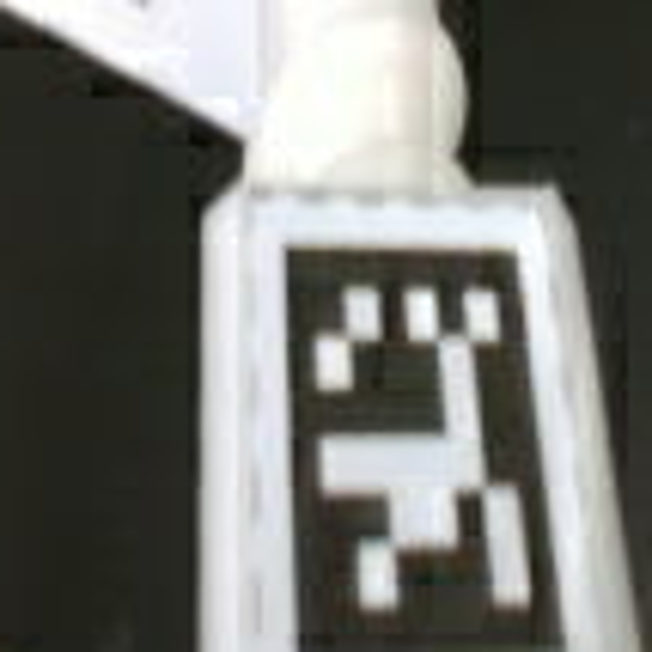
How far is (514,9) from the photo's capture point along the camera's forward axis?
0.686 feet

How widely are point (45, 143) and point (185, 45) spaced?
3.1 centimetres

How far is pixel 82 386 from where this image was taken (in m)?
0.181

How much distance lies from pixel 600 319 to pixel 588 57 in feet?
0.119

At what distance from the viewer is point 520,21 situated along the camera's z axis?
0.208 meters

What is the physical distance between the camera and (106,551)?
0.173 meters

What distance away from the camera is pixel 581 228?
195mm

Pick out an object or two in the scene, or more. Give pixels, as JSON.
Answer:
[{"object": "short white leg", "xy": [405, 417]}]

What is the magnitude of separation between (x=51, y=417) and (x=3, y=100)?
0.042 metres

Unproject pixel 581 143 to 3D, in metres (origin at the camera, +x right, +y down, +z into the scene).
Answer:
(0.054, -0.022, 0.200)

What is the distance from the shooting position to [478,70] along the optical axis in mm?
204

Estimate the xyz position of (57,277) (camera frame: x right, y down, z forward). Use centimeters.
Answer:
(-5.2, -0.5, 18.7)

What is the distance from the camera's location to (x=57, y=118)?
196 millimetres

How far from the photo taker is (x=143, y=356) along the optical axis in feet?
0.601
